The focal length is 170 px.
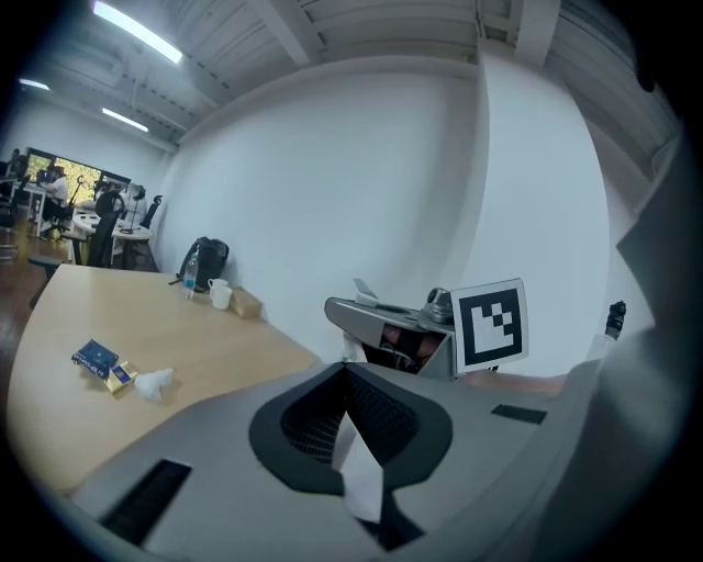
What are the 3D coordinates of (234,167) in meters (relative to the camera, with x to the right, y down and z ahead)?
(-0.947, -0.917, 1.078)

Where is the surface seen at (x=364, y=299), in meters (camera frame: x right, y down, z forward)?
(0.018, 0.025, 0.181)

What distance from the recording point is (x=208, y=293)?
0.796m

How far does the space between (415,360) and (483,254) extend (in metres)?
0.343

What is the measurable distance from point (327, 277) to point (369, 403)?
65.9 centimetres

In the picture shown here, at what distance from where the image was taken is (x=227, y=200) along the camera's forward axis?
3.425 feet

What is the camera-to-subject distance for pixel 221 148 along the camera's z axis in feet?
4.065

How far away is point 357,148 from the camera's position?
718mm

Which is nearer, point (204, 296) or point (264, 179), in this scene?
point (204, 296)

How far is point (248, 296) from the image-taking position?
2.747ft

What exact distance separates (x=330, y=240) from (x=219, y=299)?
0.647 meters

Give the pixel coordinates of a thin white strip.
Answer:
(359,467)

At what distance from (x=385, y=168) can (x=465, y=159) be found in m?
0.369

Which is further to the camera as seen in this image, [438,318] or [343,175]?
[343,175]

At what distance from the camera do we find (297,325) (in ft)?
2.502

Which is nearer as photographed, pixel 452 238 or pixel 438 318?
pixel 438 318

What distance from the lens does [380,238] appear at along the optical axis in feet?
2.154

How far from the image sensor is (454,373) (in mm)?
111
